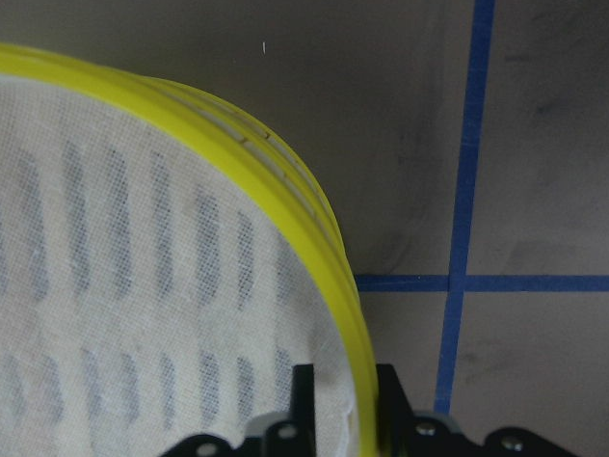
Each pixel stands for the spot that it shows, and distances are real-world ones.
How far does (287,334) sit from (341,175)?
0.104 meters

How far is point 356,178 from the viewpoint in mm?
233

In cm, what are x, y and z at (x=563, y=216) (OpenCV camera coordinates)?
(14.2, -0.7, 24.2)

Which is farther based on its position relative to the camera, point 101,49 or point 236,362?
point 101,49

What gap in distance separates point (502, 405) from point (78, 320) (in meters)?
0.243

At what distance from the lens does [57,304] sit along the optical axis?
15.8 cm

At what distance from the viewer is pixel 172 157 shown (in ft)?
0.464

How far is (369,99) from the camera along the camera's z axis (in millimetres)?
223

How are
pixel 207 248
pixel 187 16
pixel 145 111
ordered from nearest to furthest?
pixel 145 111 → pixel 207 248 → pixel 187 16

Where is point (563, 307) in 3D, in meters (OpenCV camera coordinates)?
(0.150, 0.046, 0.256)

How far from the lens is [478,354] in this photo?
26.2 centimetres

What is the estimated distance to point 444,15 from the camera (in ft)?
0.702

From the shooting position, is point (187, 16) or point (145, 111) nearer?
point (145, 111)

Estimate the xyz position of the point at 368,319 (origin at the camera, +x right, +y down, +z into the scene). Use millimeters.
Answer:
(37, 52, 254)

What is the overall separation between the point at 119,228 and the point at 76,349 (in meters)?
0.050

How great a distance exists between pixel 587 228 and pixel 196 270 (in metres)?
0.215

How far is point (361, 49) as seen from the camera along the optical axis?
0.217 metres

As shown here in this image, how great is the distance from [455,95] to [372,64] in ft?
0.149

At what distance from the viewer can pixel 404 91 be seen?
0.222 m

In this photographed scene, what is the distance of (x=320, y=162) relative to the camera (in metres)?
0.230

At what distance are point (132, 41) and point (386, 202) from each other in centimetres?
14.9

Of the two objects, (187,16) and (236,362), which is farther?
(187,16)

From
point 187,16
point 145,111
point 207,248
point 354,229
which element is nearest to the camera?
point 145,111
